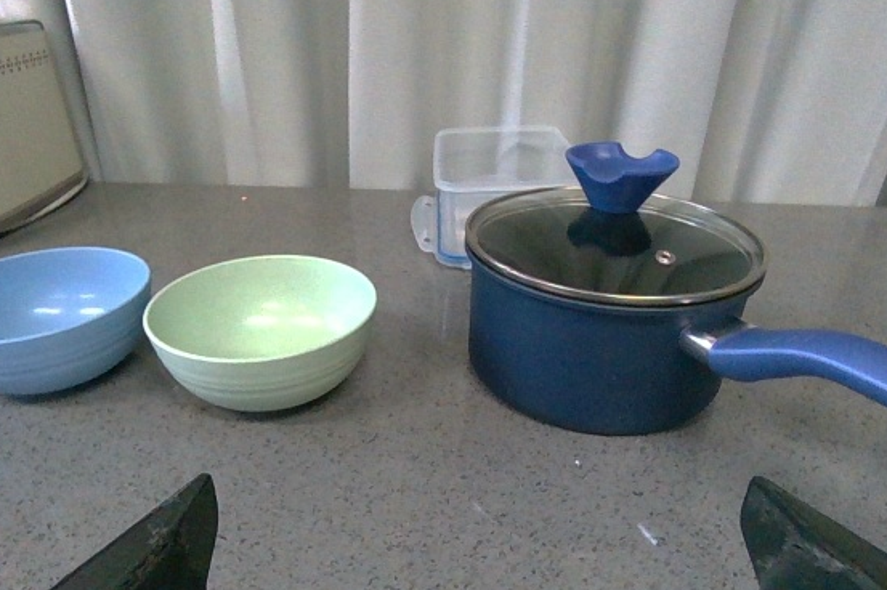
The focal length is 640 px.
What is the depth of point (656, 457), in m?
0.339
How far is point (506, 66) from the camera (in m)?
0.674
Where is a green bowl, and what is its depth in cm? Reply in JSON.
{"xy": [259, 332], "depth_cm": 42.5}
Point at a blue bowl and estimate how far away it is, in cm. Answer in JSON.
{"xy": [26, 318], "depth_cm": 43.1}
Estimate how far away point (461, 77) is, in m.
0.704
